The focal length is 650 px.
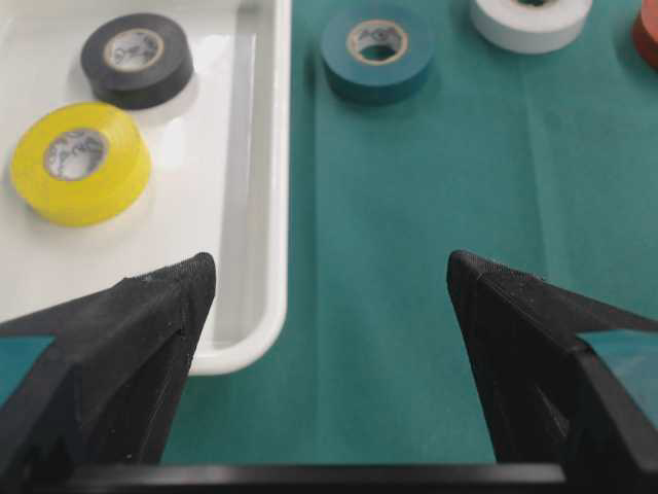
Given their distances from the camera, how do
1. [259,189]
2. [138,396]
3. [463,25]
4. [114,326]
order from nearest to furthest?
1. [114,326]
2. [138,396]
3. [259,189]
4. [463,25]

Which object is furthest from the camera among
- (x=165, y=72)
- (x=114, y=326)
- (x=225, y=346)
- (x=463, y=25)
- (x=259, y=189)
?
(x=463, y=25)

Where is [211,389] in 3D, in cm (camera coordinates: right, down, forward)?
(-5.4, 7.4, 32.7)

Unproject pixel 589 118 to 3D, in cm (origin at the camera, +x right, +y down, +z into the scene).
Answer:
(16.3, -7.4, 39.6)

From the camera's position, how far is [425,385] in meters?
0.324

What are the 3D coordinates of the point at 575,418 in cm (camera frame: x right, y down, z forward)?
(3.7, 2.6, 9.5)

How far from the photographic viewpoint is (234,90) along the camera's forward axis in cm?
41.8

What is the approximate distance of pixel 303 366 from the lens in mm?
331

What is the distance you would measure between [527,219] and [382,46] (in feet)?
0.488

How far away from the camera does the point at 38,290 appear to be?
13.95 inches

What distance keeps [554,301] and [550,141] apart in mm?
294

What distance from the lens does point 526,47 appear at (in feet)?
1.371

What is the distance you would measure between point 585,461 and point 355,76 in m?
0.333

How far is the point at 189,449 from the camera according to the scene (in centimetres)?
31.4

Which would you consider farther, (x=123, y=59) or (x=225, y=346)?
(x=123, y=59)

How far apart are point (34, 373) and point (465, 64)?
14.90 inches

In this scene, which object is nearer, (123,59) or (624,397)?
(624,397)

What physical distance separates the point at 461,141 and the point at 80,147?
0.224 m

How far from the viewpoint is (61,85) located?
1.395 feet

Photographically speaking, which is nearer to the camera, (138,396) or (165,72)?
(138,396)

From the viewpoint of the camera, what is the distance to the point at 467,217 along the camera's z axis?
1.205 feet

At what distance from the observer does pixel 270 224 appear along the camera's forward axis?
0.318 metres

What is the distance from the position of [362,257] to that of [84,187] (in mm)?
158
